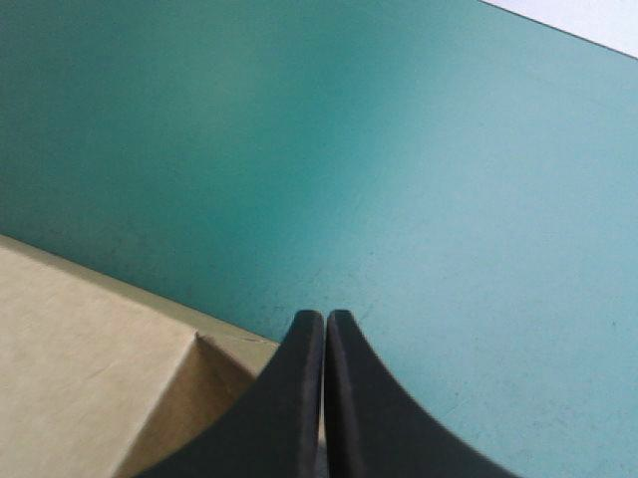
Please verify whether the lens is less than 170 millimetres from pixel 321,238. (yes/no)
no

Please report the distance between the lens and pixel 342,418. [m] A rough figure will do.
0.08

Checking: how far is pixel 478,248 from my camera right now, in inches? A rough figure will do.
14

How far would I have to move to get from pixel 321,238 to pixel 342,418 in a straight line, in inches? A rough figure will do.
12

